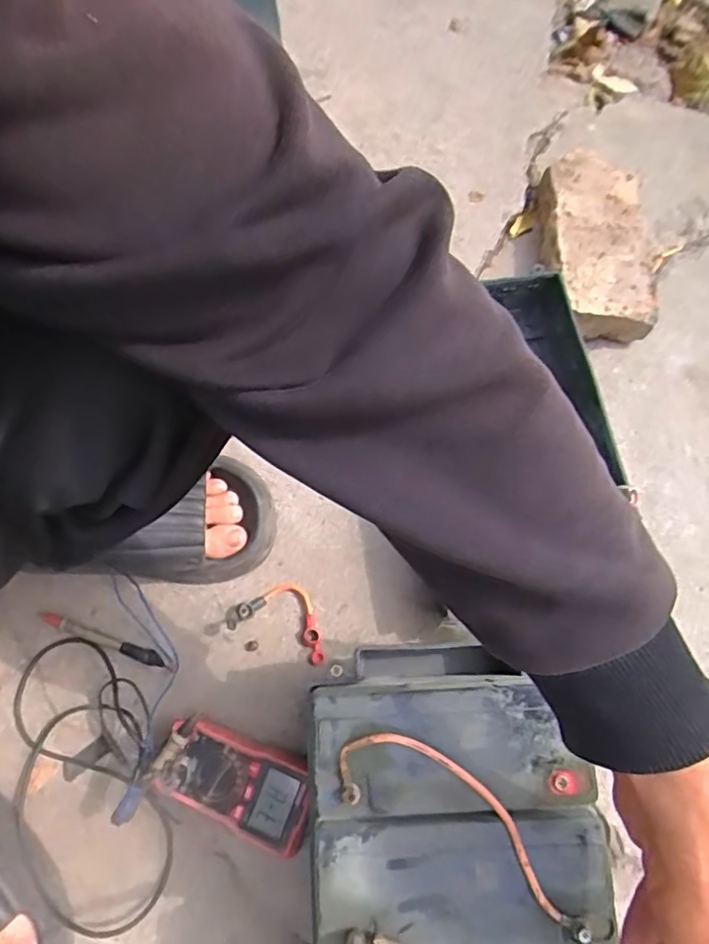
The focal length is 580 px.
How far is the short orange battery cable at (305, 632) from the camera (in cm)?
55.3
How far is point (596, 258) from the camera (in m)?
0.645
